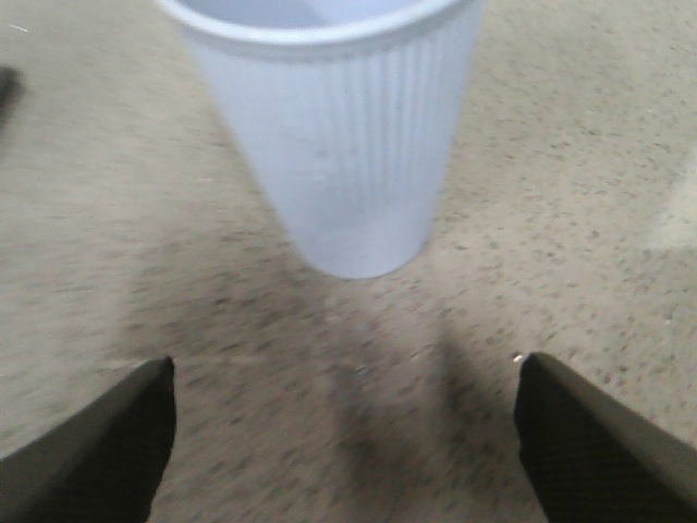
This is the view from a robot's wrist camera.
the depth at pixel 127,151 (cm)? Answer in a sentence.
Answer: Looking through the camera, pixel 127,151 is about 25.4 centimetres away.
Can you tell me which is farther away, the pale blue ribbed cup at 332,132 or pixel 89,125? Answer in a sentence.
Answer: Of the pale blue ribbed cup at 332,132 and pixel 89,125, the camera is farther from pixel 89,125.
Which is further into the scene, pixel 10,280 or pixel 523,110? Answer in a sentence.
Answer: Ranking pixel 10,280 and pixel 523,110 by depth, the farther comes out as pixel 523,110.
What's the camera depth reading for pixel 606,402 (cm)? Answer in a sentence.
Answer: From where the picture was taken, pixel 606,402 is about 8.9 centimetres away.
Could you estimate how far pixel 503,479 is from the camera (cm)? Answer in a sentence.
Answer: The camera is separated from pixel 503,479 by 15.4 centimetres.
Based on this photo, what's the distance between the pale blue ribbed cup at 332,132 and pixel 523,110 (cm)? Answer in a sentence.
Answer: The distance separating the pale blue ribbed cup at 332,132 and pixel 523,110 is roughly 15.0 centimetres.
